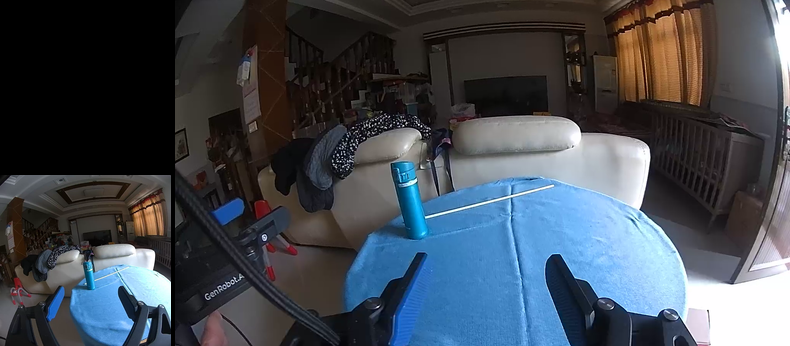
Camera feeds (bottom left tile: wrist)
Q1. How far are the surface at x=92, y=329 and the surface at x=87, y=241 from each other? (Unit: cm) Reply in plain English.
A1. approx 307.5 centimeters

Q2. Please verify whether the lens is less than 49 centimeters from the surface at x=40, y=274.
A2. No.

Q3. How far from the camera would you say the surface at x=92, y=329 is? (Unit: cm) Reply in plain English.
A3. That's 27.4 centimeters.

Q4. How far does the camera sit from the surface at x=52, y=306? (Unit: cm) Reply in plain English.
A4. The depth is 8.1 centimeters.

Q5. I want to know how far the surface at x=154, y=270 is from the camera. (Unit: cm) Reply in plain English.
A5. Around 159.0 centimeters.

